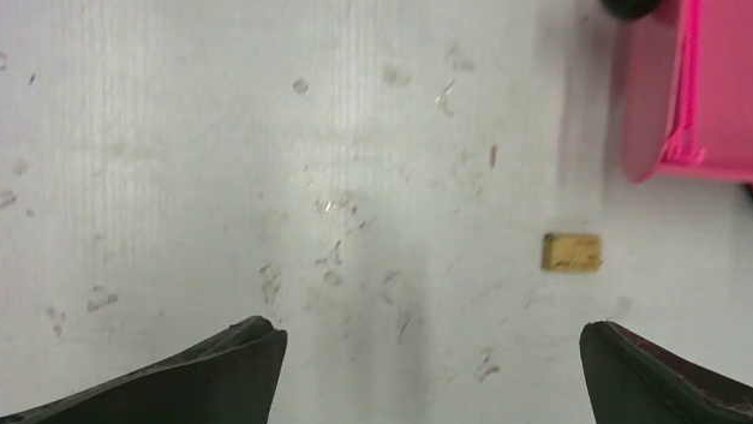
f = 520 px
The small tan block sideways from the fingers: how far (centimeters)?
8.1 to the right
